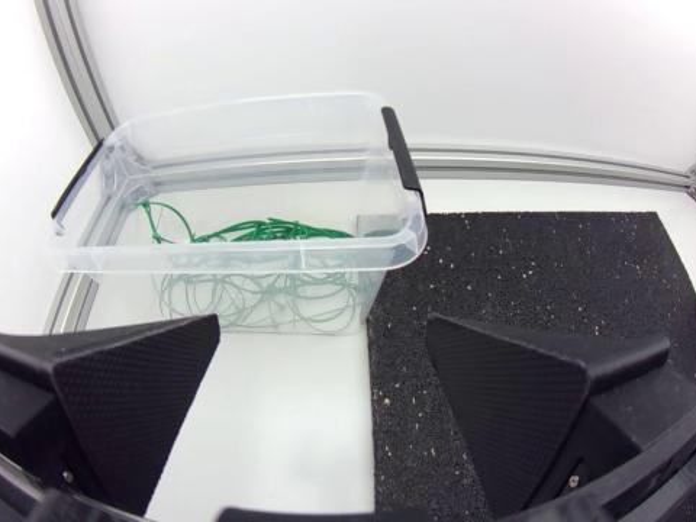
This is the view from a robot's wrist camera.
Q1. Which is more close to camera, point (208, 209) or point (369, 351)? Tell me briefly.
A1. Looks like point (369, 351).

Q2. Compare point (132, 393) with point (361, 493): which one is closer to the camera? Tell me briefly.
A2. point (132, 393)

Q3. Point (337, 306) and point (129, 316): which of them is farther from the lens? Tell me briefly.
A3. My answer is point (129, 316).

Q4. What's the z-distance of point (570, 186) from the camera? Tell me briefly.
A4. It's 47.6 centimetres away.

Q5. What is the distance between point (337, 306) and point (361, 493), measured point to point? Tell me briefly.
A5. 17.2 centimetres or so.

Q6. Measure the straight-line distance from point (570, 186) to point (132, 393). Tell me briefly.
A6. Close to 63.0 centimetres.

